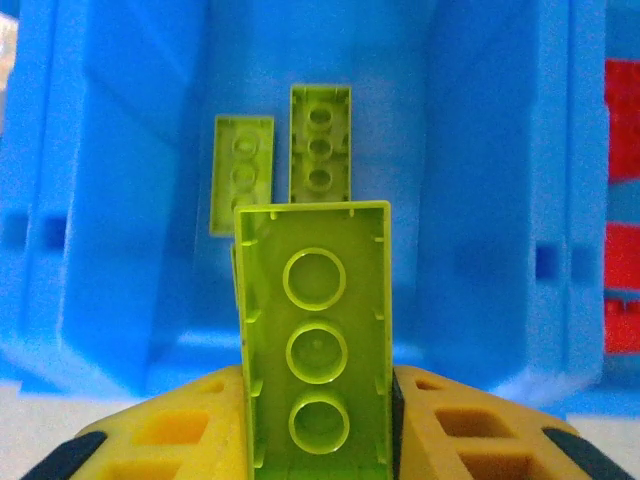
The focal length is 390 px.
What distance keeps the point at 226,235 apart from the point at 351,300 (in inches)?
5.46

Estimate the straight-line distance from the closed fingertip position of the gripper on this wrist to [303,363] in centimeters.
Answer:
1.5

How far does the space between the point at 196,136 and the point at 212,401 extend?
6.86 inches

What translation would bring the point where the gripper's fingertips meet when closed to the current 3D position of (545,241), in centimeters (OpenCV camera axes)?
(6.5, -3.5, 2.0)

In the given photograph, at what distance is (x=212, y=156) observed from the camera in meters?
0.220

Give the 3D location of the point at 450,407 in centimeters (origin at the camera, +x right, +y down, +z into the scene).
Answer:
(2.4, 3.0, 7.0)

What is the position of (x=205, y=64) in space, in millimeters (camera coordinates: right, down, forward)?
(-62, -100, 221)

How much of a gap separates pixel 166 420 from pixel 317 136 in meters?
0.163

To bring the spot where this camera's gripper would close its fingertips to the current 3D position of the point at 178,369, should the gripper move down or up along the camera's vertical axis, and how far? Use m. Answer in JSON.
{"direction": "down", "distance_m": 0.019}

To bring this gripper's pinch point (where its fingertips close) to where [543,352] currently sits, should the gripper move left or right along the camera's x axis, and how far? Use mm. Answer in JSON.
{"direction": "right", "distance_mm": 63}

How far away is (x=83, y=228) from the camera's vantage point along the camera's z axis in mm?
117

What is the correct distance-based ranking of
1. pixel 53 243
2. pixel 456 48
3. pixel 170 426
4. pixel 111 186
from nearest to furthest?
pixel 170 426 < pixel 53 243 < pixel 111 186 < pixel 456 48

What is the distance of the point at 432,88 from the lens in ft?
0.708

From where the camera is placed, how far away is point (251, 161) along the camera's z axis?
21.3 cm

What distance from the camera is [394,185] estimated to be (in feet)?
0.735

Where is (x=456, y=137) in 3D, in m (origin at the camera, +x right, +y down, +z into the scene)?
(0.064, -0.047, 0.177)

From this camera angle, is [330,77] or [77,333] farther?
[330,77]

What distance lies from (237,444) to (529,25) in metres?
0.142

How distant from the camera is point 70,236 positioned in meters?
0.111

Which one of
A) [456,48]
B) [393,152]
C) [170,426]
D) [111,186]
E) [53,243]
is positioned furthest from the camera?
[393,152]

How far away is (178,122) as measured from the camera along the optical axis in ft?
0.618

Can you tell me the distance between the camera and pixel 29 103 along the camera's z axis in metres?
0.113

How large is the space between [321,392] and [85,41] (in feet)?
0.389

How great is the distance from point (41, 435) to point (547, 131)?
27.9 cm

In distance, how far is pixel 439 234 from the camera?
0.617 ft

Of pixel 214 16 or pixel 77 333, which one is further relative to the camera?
pixel 214 16

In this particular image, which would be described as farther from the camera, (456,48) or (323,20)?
(323,20)
